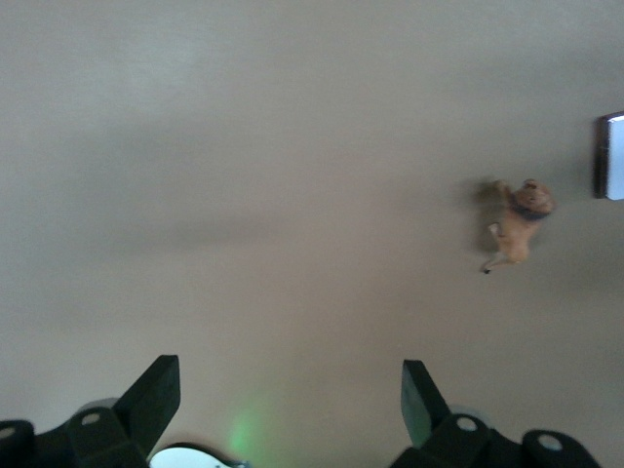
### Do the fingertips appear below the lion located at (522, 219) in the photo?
Yes.

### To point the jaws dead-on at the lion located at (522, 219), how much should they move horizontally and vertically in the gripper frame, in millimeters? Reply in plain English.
Aligning the claw with the lion located at (522, 219) in the gripper's own frame takes 205 millimeters to the right and 63 millimeters up.

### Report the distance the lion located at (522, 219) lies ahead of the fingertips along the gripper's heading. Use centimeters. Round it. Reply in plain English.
The forward distance from the fingertips along the gripper's pointing direction to the lion located at (522, 219) is 20 centimeters.

